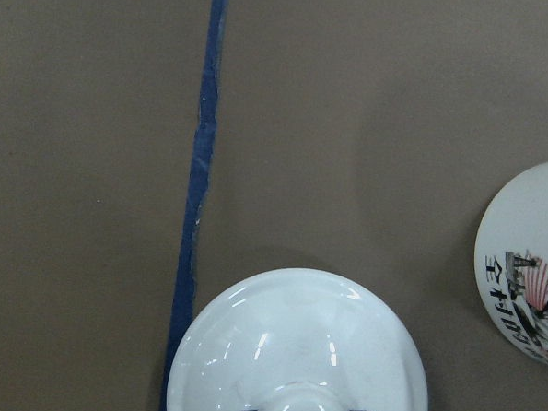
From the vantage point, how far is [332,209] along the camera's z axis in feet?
0.67

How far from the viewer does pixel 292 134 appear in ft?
0.67

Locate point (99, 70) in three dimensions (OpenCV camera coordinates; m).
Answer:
(-0.082, -0.064, 0.202)

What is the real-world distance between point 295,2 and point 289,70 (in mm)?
35

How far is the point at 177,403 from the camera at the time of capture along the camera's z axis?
17.7cm

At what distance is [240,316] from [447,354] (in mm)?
101

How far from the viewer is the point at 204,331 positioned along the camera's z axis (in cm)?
17.9

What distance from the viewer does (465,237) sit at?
0.678 ft

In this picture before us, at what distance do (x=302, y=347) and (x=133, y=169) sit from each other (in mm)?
111

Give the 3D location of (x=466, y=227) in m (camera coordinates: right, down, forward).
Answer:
(0.093, 0.010, 0.207)

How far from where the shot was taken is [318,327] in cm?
17.6

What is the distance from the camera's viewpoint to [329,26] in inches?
8.27

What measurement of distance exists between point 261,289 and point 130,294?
6.2cm

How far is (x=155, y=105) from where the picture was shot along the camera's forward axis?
0.663 ft

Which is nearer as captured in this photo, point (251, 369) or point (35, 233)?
point (251, 369)

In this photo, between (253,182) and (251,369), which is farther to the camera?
(253,182)

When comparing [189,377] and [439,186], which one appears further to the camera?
[439,186]

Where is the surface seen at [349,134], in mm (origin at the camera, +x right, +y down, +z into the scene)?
(37, -35, 207)

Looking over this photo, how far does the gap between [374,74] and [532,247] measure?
10.6cm

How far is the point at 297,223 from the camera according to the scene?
0.20m

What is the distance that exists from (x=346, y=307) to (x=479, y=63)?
13.9 cm
